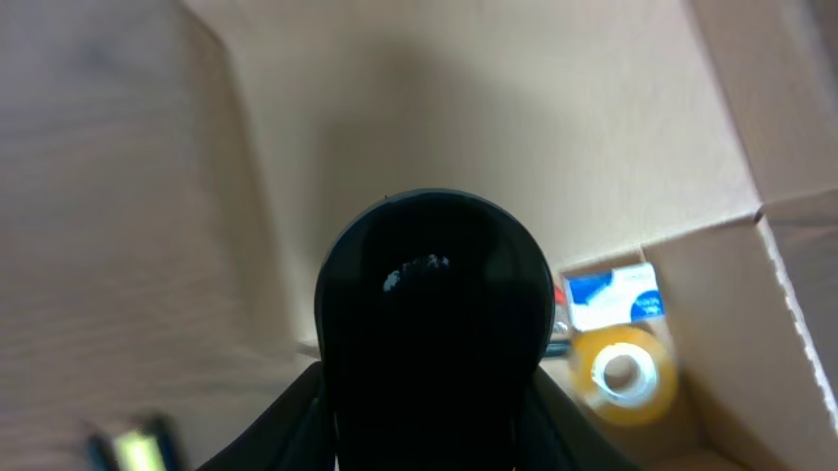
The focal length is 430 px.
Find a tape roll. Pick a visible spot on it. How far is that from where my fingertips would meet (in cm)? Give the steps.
Where the fingertips would meet: pixel (418, 386), depth ≈ 9.5 cm
Tape roll: pixel (633, 403), depth ≈ 24.7 cm
Ahead = object depth − fingertip depth = 24.7 − 9.5 = 15.2 cm
Right of the fingertips ≈ 12.4 cm
Down from the fingertips ≈ 6.4 cm
Total distance = √(ahead² + right² + down²) = √(15.2² + 12.4² + 6.4²) = 20.6 cm
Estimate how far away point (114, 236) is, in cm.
27.5
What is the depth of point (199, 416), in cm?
26.3
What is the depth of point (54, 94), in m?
0.285
